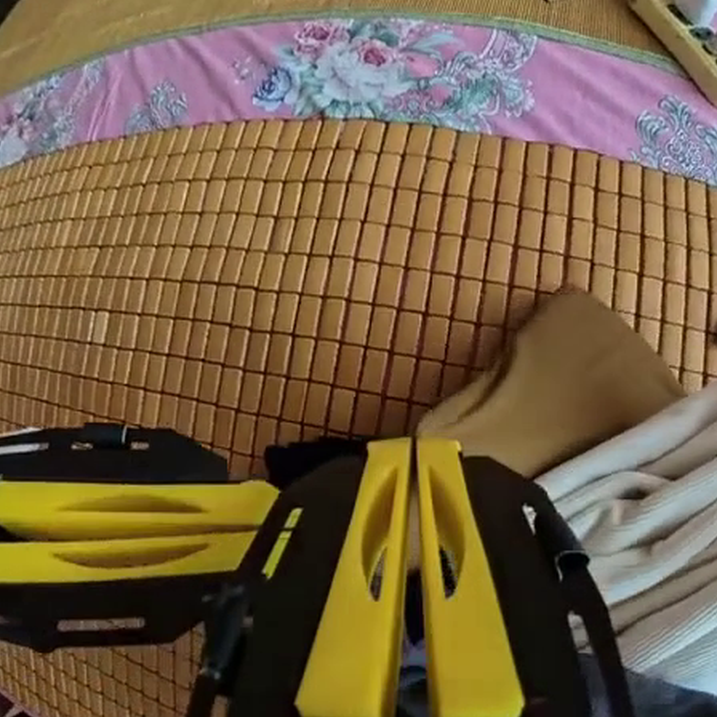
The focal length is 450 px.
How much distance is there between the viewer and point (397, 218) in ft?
1.388

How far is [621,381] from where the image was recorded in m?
0.318

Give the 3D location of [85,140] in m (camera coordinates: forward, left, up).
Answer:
(0.563, 0.398, 0.330)

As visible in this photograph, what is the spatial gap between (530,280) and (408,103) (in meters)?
0.236

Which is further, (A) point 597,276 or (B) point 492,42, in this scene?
(B) point 492,42

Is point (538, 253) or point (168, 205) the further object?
point (168, 205)

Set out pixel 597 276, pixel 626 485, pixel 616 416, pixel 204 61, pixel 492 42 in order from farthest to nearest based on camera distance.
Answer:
pixel 204 61 > pixel 492 42 > pixel 597 276 > pixel 616 416 > pixel 626 485

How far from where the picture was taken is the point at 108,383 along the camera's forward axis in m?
0.481

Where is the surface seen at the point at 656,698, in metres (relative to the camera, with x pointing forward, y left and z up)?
(0.131, -0.131, -0.145)

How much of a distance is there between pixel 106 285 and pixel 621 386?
0.554m

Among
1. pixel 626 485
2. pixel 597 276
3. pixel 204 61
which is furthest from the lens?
pixel 204 61

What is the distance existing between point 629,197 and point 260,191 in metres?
0.373

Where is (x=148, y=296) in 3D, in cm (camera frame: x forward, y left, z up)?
(48.2, 23.6, 7.4)

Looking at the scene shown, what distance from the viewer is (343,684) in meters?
0.054

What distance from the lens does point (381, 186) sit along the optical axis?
1.417 ft

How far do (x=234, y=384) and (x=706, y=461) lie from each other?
15.72 inches

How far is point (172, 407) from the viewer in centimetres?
45.5

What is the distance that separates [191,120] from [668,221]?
1.797ft

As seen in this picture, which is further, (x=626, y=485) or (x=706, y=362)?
(x=706, y=362)

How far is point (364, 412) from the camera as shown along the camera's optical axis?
402 millimetres

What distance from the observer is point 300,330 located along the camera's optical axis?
1.409ft

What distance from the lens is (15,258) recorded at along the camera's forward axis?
56.6cm

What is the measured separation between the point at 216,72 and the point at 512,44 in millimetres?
360
